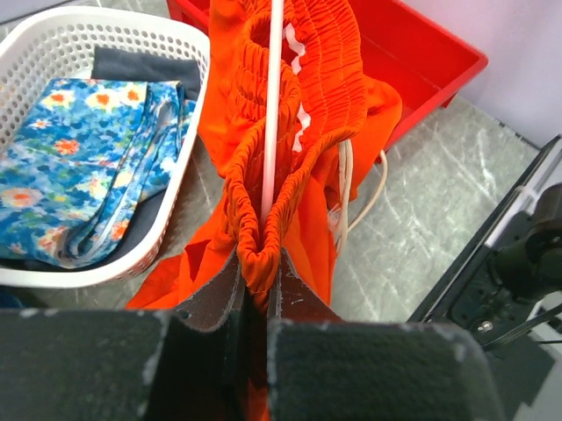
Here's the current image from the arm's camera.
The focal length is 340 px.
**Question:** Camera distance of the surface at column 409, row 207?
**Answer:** ~44.8 cm

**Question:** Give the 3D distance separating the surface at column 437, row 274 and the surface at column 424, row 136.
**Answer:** ~22.0 cm

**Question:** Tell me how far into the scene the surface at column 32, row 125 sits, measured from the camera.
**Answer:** ~39.4 cm

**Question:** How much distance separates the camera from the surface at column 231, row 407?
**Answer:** ~6.9 cm

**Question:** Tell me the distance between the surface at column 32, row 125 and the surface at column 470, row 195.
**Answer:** ~55.9 cm

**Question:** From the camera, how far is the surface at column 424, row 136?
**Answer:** ~51.4 cm

